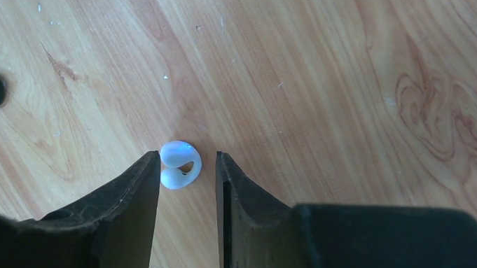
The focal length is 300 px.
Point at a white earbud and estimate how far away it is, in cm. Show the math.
Position in the image: (179, 153)
Edges: (180, 141), (181, 187)
Size in the image = √((181 − 180)² + (187 − 141)²) = 46 px
Actual size ≈ 2.5 cm
Distance = focal length × actual size / size in the image = 300 × 2.5 / 46 = 16.3 cm
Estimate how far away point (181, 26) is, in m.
0.152
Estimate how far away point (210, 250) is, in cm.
18.4
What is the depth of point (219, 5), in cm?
14.5
